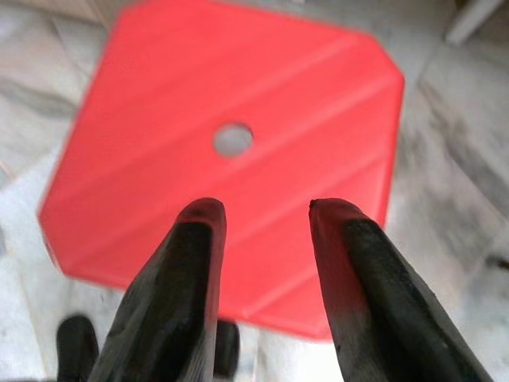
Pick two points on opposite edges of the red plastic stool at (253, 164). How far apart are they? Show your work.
Actual size ≈ 26.4 cm
Edge pixels: (78, 116), (387, 201)
Size in pixels = sqrt((387 - 78)^2 + (201 - 116)^2) = 320 px
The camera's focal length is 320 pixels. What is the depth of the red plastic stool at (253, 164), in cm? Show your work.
Depth = focal length * actual size / size in pixels = 320 * 26.4 / 320 = 26.4 cm
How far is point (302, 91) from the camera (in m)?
0.273
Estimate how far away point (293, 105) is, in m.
0.270
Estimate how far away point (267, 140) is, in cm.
26.2
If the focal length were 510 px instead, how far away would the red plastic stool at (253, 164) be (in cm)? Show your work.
Depth = focal length * actual size / size in pixels = 510 * 26.4 / 320 = 42.1 cm
